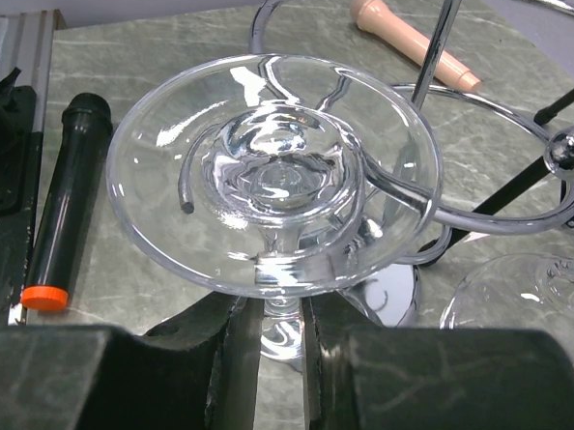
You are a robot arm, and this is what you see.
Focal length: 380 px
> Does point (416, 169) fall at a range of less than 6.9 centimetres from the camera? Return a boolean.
false
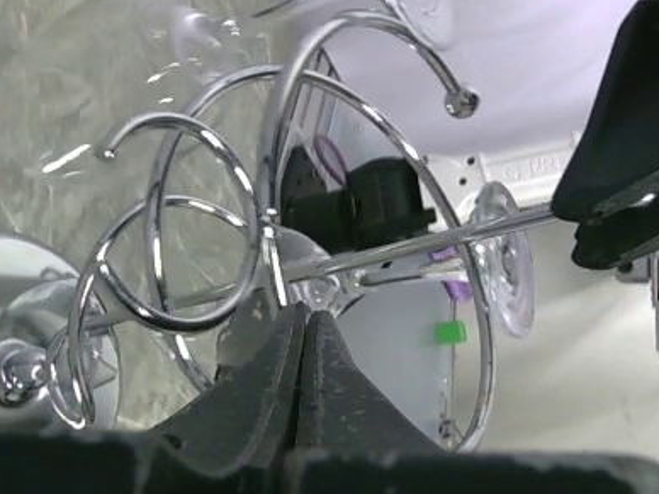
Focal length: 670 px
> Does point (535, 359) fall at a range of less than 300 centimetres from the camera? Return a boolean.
true
